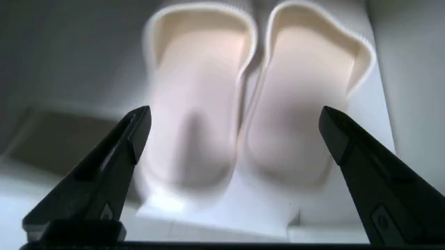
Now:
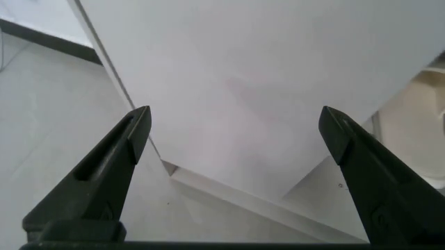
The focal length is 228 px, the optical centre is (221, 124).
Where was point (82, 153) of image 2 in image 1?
out of view
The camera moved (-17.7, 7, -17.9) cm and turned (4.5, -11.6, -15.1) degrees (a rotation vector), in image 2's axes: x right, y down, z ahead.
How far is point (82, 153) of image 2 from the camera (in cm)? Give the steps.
In image 1: out of view, so can't triangulate
Depth by eye ≈ 59.2 cm
